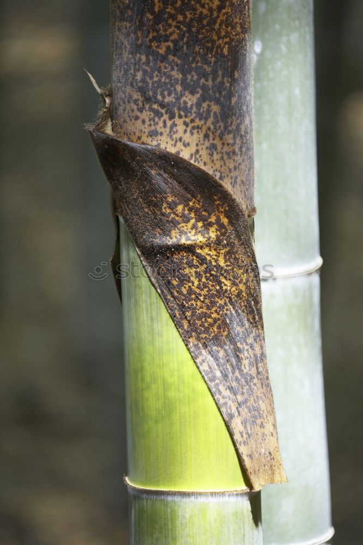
How much distance separates the camera from the green bamboo culm at x=174, y=431 in cm? Answer: 71.8
Give the depth of the dried brown leaf sheath at x=201, y=284 relative to the camera. Use cm. Answer: 70.4
